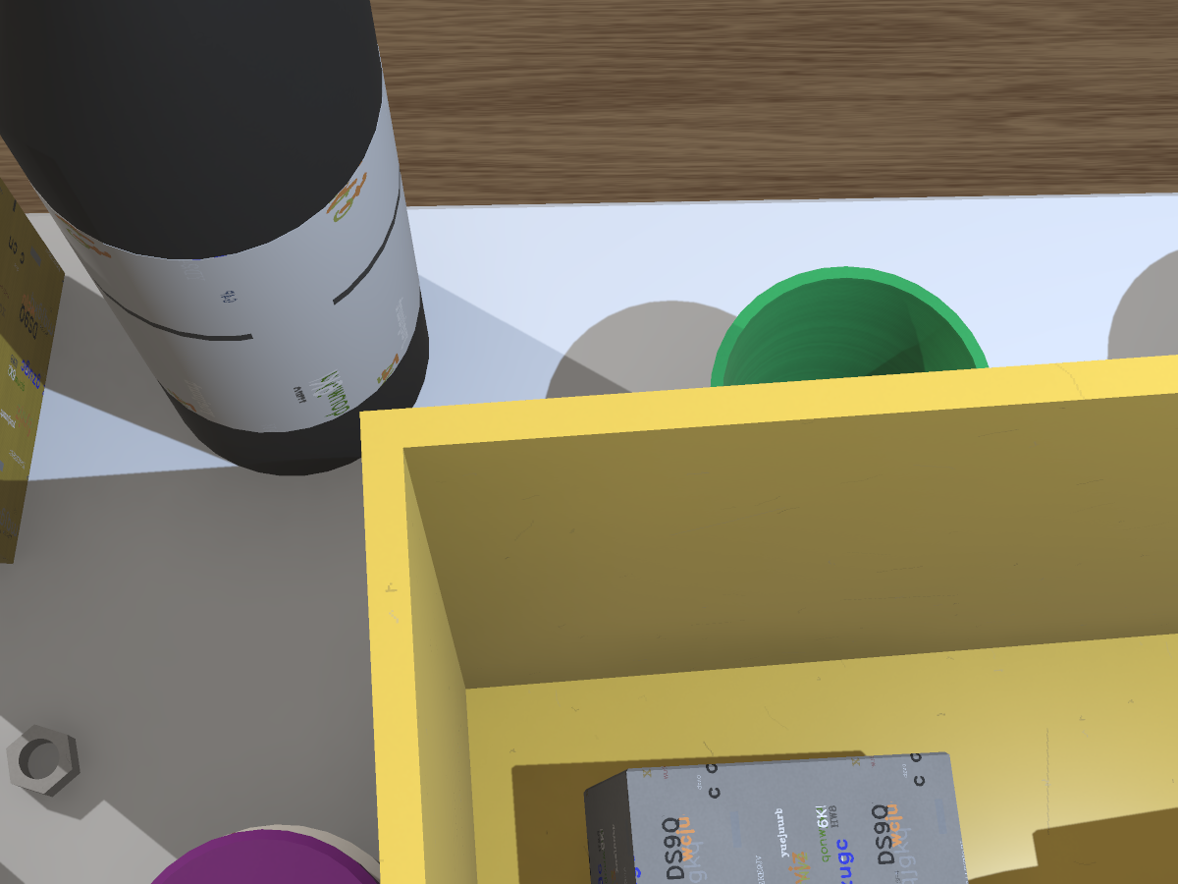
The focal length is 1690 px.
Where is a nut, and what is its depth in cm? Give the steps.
Position in the image: (25, 750)
Edges: (33, 790), (53, 730)
Span in pixels = √((53 − 33)² + (790 − 730)²) = 63 px
Real span ≈ 1.6 cm
Depth = focal length × real span / span in pixels = 1690 × 1.6 / 63 = 42.9 cm
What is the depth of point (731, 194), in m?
1.503
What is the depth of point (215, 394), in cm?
41.1
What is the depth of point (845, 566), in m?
0.350
